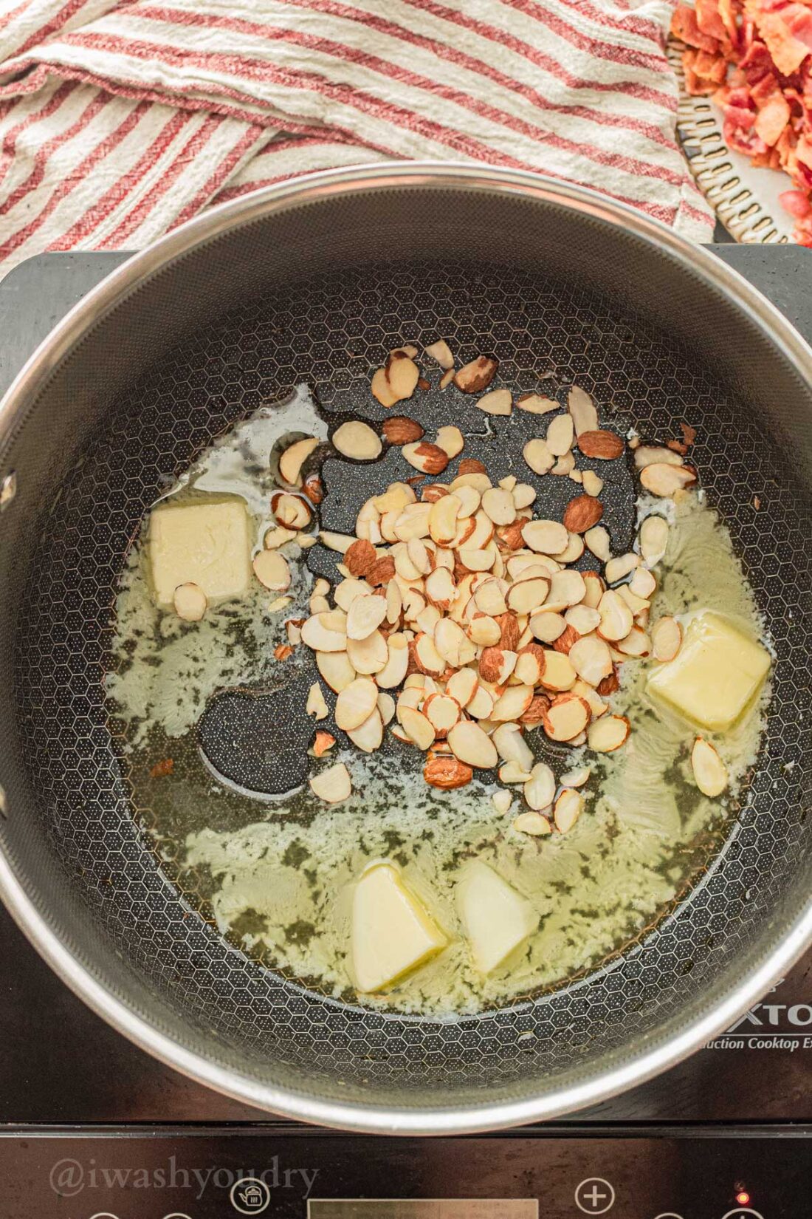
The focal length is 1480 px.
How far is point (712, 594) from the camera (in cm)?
48.8
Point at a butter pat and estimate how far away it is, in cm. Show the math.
Location: (388, 929)
Endpoints: (384, 864), (392, 982)
Apparent size = sqrt((392 - 384)**2 + (982 - 864)**2) = 118 px
Real size ~ 3.8 cm
Distance from the camera = focal length * real size / apparent size = 1480 * 3.8 / 118 = 47.7 cm
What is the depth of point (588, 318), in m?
0.482
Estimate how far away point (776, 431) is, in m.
0.465
